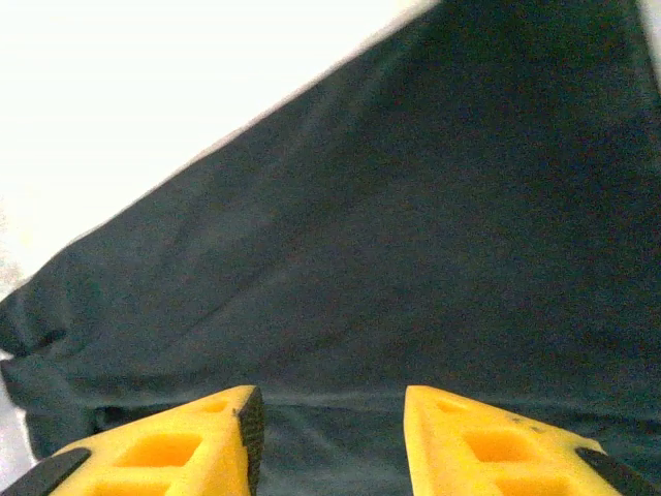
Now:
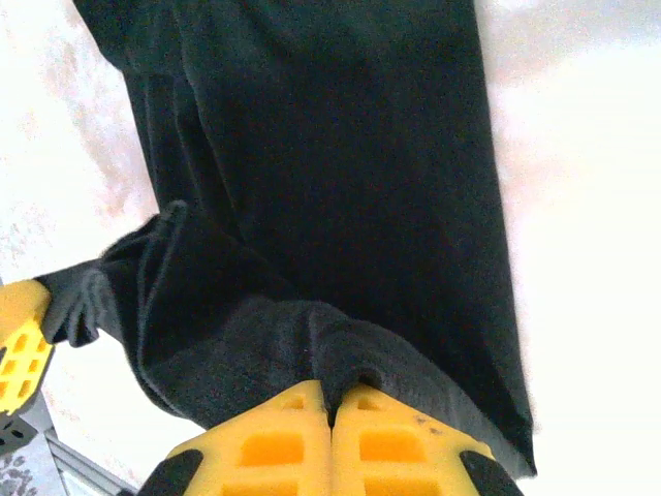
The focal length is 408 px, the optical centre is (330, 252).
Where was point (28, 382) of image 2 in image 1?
out of view
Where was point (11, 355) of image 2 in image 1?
out of view
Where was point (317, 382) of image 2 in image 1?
on the gripper
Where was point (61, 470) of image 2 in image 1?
out of view
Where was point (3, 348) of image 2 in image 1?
out of view
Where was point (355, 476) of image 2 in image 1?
on the gripper
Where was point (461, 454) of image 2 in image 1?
on the gripper
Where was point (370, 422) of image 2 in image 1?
on the gripper
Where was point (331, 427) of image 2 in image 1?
on the gripper
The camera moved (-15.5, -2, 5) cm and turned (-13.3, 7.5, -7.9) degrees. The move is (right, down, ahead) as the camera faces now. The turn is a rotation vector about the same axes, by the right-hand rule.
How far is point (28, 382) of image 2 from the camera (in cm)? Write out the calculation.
Same point in image 1: out of view, so can't triangulate
Depth by eye ≈ 21.4 cm
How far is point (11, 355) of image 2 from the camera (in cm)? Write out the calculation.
Same point in image 1: out of view, so can't triangulate
Depth by eye ≈ 19.5 cm
